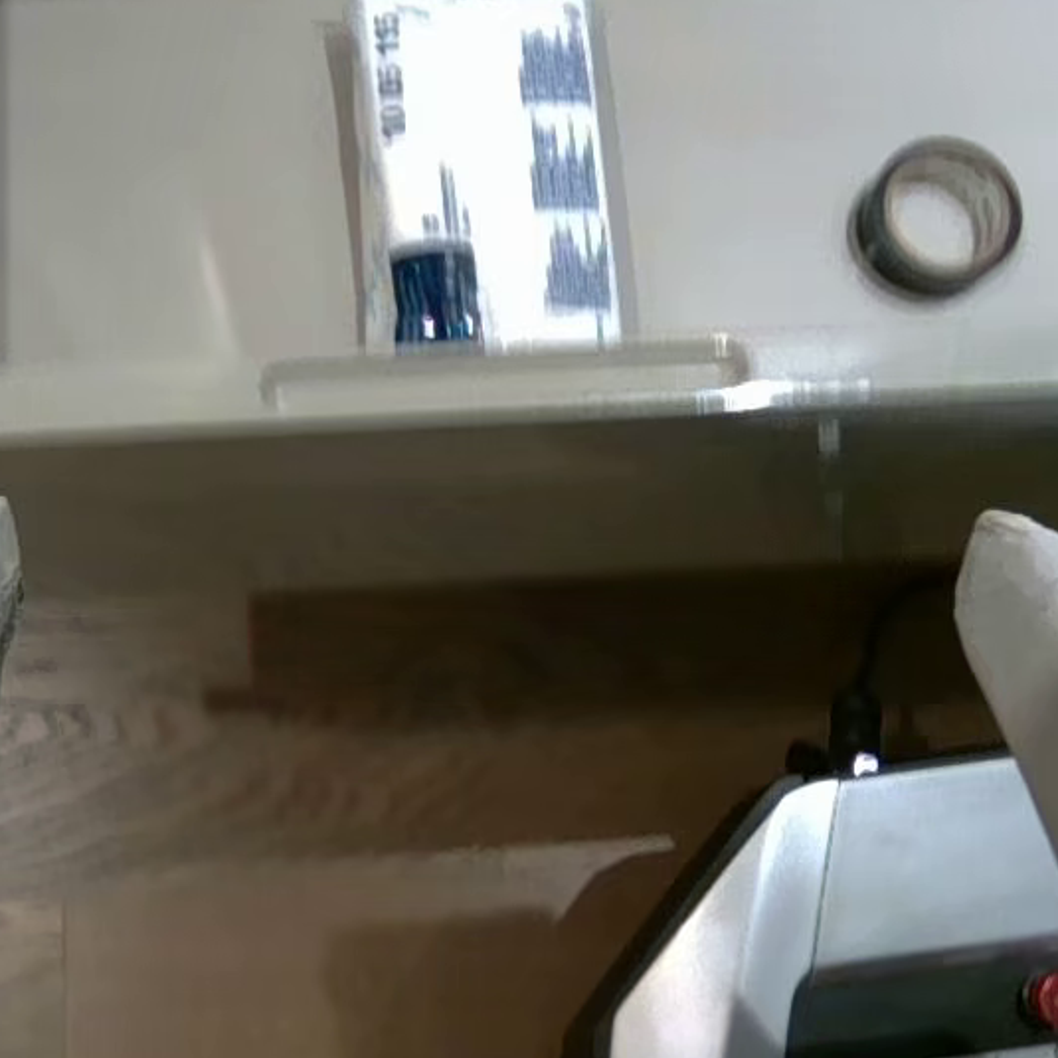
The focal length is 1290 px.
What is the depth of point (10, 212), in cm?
52.7
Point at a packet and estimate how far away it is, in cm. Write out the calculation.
Location: (489, 163)
Edge pixels: (369, 175), (603, 151)
Apparent size = sqrt((603 - 369)^2 + (175 - 151)^2) = 235 px
True size: about 9.3 cm
Distance from the camera = focal length * true size / apparent size = 1290 * 9.3 / 235 = 51.1 cm
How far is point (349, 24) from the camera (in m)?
0.543
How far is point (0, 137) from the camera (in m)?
0.533
